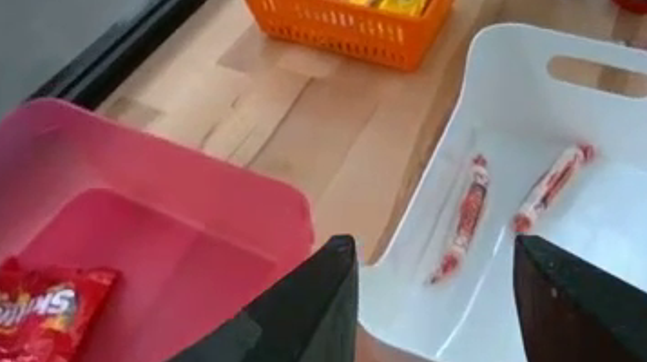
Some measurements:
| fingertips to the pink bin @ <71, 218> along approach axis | 219 mm |
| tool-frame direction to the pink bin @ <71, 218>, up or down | Down |
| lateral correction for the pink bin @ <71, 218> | Left |
